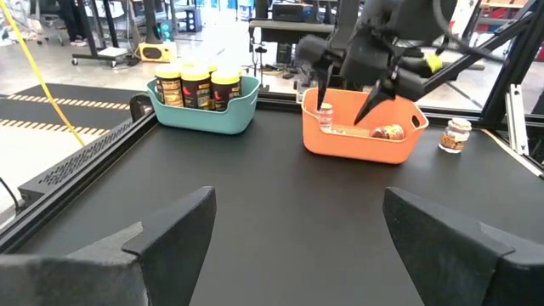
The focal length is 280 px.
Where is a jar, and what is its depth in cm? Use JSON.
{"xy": [456, 135], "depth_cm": 50.5}
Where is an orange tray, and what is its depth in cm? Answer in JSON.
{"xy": [397, 111], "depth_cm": 53.0}
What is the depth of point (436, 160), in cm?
49.9
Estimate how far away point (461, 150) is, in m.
0.520
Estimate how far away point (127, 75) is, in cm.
341.9
